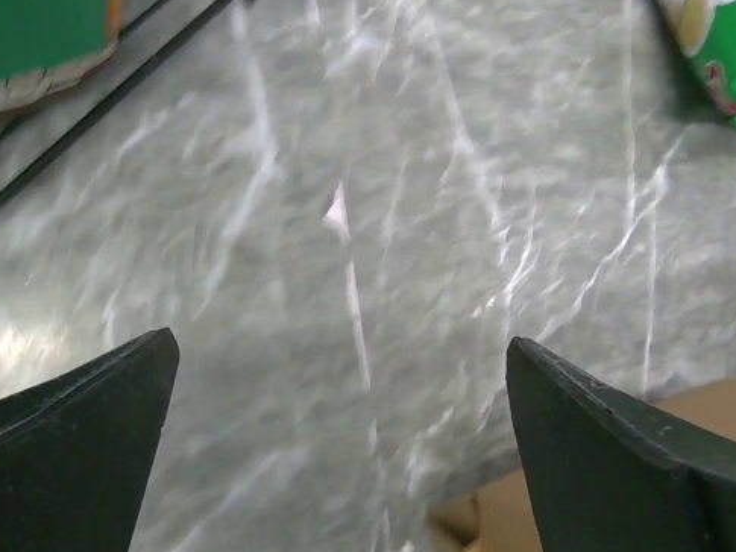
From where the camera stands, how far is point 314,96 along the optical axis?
0.959 feet

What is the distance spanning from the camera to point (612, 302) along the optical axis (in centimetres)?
35.5

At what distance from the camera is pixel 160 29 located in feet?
0.864

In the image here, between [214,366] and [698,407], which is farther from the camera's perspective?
[698,407]

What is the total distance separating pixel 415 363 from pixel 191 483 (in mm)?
116

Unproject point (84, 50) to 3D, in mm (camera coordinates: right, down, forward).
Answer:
(-98, -78, 203)

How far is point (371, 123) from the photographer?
30.3 cm

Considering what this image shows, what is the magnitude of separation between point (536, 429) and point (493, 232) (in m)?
0.215

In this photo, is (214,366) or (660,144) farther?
(660,144)

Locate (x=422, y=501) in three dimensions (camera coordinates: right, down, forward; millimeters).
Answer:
(26, 108, 284)

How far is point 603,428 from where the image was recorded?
0.088m

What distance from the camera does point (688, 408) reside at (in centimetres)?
31.7

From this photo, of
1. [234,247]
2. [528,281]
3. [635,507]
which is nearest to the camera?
[635,507]

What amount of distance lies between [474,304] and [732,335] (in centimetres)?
20.8

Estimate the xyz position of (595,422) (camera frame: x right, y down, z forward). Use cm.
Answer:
(3.5, 2.2, 9.1)

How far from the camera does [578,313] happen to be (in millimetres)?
343

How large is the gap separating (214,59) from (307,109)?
48 mm

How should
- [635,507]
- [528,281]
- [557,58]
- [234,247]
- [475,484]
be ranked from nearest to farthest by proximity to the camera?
1. [635,507]
2. [234,247]
3. [475,484]
4. [528,281]
5. [557,58]

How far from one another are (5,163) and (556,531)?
0.233 metres

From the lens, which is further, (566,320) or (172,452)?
(566,320)

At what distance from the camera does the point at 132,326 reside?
24.1cm

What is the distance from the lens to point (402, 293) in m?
0.296

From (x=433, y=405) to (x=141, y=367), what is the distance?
19.1cm
